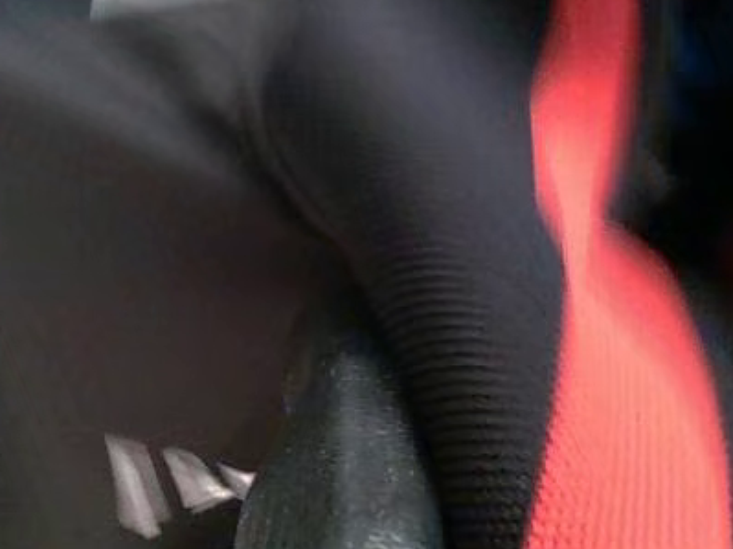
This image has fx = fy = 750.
The actual distance between the point at column 478, row 364 and the point at column 394, row 505 is close to 14 mm.
The estimated depth of the point at column 469, row 415 from the camera is 61 mm.
The point at column 394, row 505 is at a depth of 57 mm.
Straight-line distance, the point at column 491, row 373 to the point at column 504, row 379: 1 mm.
The camera sees the point at column 504, row 379 at a depth of 61 mm.
Measured point to point, the point at column 469, row 415 and the point at column 434, row 445 are 4 mm apart.
